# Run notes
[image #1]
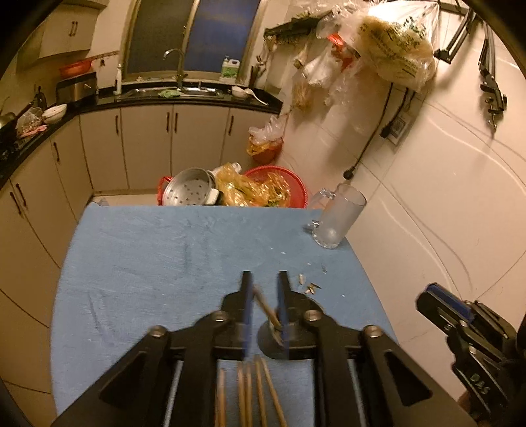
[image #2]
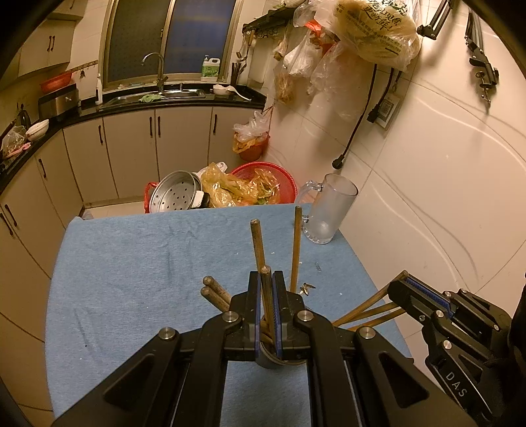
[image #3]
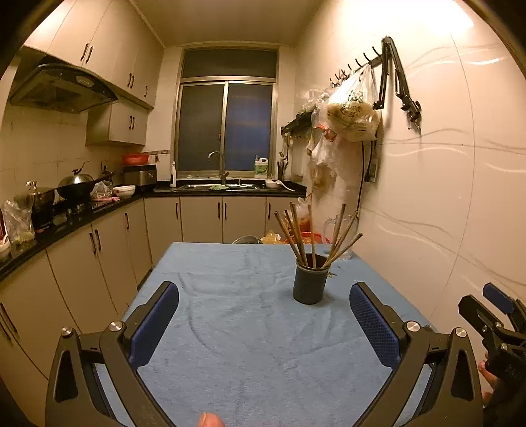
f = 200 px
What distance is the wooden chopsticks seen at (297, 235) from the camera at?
About 42.6cm.

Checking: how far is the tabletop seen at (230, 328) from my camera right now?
About 35.2cm.

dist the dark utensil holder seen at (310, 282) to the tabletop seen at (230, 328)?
About 19.6cm.

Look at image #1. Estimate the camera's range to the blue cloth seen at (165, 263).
About 34.7cm.

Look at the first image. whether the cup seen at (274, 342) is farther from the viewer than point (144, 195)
No.

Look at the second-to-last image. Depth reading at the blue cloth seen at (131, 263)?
About 32.0cm.

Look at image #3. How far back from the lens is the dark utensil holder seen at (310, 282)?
About 42.1cm.

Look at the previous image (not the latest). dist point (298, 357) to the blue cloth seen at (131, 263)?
About 36.6cm.

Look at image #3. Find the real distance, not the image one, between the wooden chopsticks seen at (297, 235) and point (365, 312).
About 34.0cm.

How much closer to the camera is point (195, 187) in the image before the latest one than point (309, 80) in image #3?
77.6cm.

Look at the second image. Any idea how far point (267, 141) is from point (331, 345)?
About 124.2cm.

